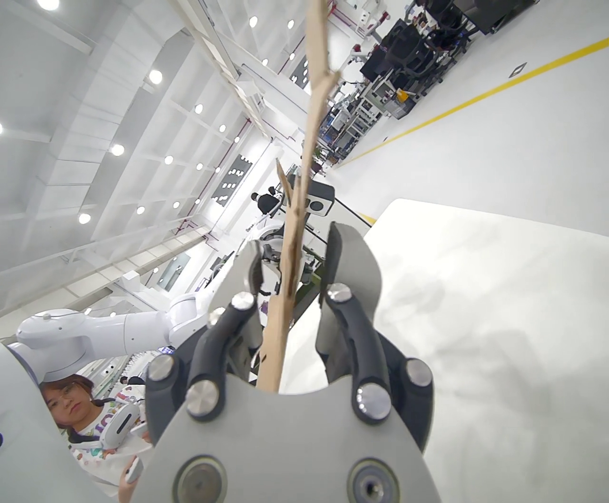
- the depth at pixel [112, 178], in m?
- 4.29 m.
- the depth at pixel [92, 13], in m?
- 2.56 m.
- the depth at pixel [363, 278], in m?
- 0.09 m.
